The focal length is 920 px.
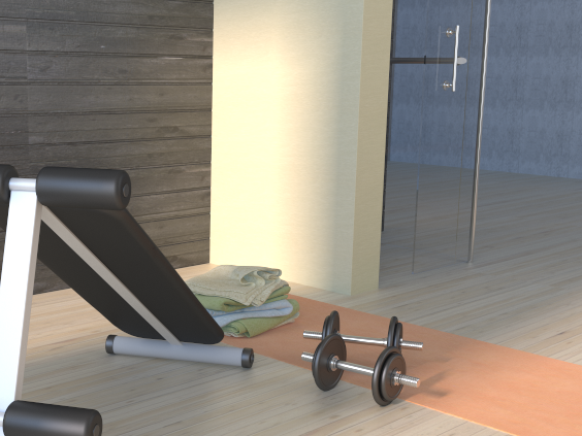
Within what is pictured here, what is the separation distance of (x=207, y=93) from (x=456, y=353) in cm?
187

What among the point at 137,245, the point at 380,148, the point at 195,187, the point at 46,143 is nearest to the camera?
the point at 137,245

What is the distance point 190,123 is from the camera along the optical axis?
4.33 m

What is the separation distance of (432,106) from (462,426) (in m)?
2.08

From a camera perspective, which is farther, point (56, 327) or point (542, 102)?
point (542, 102)

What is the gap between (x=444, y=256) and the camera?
455 cm

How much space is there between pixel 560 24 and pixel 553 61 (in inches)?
13.4

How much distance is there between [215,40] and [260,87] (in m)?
0.37

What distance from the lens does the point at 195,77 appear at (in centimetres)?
432

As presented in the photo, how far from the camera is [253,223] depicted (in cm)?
432

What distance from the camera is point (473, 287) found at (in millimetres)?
4226

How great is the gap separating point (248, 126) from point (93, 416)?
2698mm

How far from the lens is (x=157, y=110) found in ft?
13.7

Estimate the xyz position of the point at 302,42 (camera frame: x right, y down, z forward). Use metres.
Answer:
(0.05, -0.76, 4.02)

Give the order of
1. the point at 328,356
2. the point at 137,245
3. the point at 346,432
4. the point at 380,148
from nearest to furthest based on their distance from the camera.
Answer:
1. the point at 137,245
2. the point at 346,432
3. the point at 328,356
4. the point at 380,148

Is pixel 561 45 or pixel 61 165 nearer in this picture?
pixel 61 165

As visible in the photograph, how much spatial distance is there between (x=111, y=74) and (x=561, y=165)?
5967mm

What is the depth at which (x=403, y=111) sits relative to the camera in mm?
4953

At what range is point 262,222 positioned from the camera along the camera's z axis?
4.28m

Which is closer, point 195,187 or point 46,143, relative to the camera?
point 46,143

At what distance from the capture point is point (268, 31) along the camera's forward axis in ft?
13.6

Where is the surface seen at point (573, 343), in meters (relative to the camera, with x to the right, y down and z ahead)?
(1.01, 0.45, 3.38)

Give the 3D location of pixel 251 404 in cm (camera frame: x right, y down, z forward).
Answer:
(-11, 54, 263)
